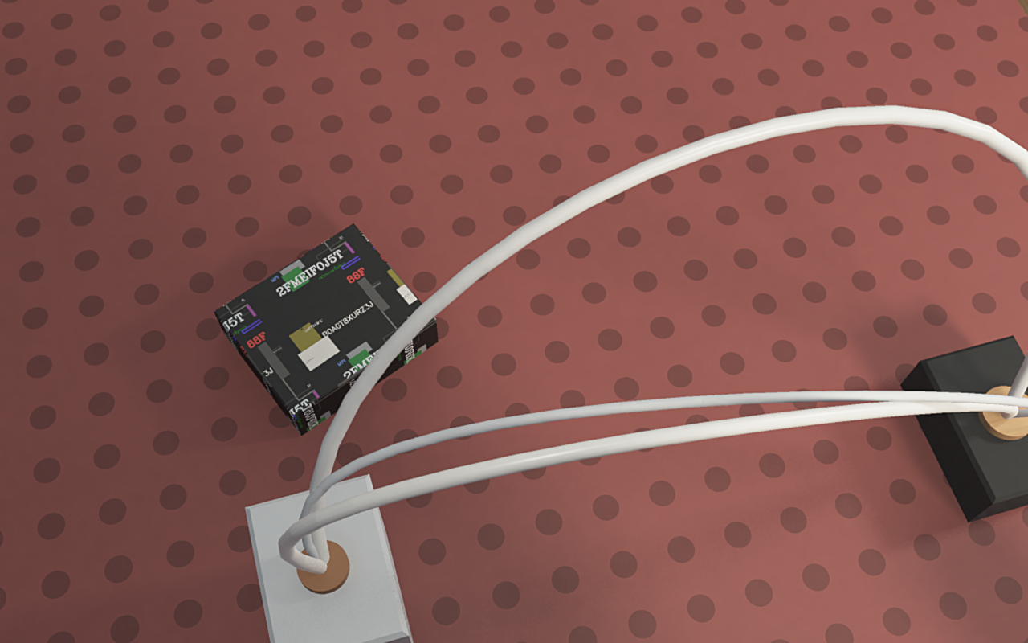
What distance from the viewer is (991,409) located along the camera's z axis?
461 millimetres

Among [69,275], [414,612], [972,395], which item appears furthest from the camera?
[69,275]

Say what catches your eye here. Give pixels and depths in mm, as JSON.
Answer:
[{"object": "box", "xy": [322, 325], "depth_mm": 566}]

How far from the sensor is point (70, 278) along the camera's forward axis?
1.990ft

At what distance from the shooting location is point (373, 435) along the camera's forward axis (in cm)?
56.8

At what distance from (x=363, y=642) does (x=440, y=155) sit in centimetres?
31.5

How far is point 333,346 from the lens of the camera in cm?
56.1

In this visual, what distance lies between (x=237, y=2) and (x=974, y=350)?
0.486m

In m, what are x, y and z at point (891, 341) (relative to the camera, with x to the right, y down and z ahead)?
(0.206, 0.011, 0.599)

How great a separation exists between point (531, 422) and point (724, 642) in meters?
0.205

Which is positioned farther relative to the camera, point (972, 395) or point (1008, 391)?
point (1008, 391)

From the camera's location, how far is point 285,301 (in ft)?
1.876

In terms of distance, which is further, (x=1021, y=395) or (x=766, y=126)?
(x=1021, y=395)

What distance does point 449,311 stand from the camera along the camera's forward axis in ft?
1.975

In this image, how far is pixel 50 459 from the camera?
558 mm

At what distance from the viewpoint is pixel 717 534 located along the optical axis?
548 millimetres

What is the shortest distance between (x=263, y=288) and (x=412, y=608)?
0.595 ft

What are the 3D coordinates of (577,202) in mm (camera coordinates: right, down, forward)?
(22, -41, 377)
